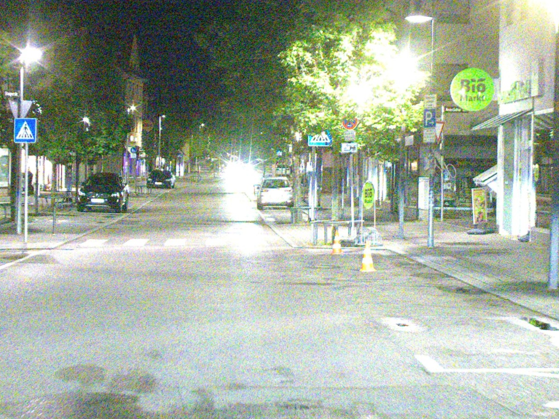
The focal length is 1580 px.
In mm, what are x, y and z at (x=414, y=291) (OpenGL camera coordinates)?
(1899, -1141, -22322)

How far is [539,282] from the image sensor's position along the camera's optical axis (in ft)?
77.6

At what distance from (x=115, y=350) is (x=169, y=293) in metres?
7.44

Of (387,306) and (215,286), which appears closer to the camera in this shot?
(387,306)

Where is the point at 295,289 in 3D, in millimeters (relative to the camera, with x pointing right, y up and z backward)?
(235, -1149, -22966)

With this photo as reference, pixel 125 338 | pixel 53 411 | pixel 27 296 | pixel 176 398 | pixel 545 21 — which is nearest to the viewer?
pixel 53 411

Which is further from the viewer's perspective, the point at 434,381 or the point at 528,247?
the point at 528,247

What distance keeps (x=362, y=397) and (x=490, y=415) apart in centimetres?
107

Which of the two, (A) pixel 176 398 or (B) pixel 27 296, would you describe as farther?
(B) pixel 27 296

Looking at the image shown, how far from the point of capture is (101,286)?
2332cm

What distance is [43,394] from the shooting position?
1164cm

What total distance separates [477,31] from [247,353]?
4425cm

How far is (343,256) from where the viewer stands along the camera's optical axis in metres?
31.7

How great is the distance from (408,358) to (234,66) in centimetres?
4037

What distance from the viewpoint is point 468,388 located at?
12162mm

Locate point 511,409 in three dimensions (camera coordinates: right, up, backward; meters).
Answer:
(1.59, -1.36, -10.89)

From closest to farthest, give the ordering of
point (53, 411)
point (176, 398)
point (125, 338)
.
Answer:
1. point (53, 411)
2. point (176, 398)
3. point (125, 338)

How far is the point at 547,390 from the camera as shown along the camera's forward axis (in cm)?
1193

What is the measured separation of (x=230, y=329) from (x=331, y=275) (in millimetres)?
9551

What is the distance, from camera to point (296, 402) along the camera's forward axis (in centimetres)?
1134

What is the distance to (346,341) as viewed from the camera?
614 inches

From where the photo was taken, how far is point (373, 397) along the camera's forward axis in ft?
37.3

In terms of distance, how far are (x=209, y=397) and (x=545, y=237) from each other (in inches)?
1018
